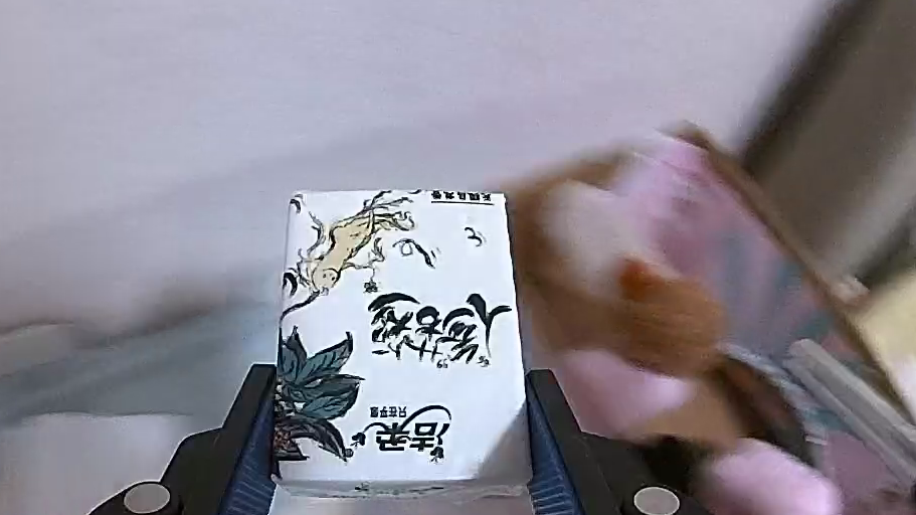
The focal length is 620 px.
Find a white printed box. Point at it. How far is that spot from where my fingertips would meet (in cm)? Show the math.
Where the fingertips would meet: at (402, 413), depth ≈ 13.1 cm
White printed box: at (400, 372), depth ≈ 11.1 cm
Forward = object depth − fingertip depth = 11.1 − 13.1 = -2.0 cm
Right of the fingertips ≈ 0.0 cm
Down from the fingertips ≈ -1.3 cm
Distance = √(forward² + right² + down²) = √((-2.0)² + 0.0² + (-1.3)²) = 2.4 cm
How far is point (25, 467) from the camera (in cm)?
26.1
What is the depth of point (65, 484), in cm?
26.0
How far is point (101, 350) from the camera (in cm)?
30.3
